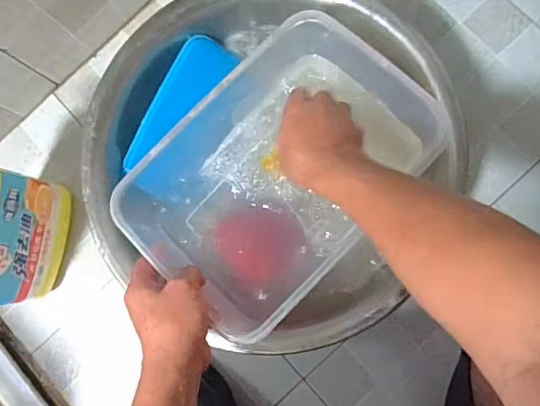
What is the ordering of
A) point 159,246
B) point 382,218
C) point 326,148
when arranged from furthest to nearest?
point 159,246
point 326,148
point 382,218

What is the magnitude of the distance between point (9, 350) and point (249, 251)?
413 mm

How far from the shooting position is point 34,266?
661 millimetres

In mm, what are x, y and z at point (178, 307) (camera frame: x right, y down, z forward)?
(-81, 92, 419)

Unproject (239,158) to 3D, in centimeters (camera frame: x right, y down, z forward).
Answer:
(-3.7, -5.5, 58.6)

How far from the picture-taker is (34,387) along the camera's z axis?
0.711m

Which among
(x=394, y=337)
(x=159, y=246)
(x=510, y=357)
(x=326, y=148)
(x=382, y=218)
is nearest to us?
(x=510, y=357)

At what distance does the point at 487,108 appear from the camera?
0.688 meters

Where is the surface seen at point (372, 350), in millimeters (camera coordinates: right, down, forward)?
(146, 210, 672)

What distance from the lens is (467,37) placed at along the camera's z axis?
69.5cm

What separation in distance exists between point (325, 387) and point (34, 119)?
2.002ft

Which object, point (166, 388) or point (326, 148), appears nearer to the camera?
point (166, 388)

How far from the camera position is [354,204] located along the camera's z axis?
1.257ft

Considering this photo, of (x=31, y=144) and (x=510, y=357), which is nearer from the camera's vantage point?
(x=510, y=357)

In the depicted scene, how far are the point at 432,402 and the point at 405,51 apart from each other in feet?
1.536

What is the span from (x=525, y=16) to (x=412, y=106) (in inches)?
13.27

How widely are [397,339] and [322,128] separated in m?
0.358

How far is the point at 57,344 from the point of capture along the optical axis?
2.391 ft

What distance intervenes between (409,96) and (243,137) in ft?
0.675

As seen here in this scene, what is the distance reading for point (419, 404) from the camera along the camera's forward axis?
65.4cm

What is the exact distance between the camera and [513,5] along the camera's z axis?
689mm

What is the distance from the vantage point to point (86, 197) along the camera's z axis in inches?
23.44

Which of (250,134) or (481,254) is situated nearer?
(481,254)
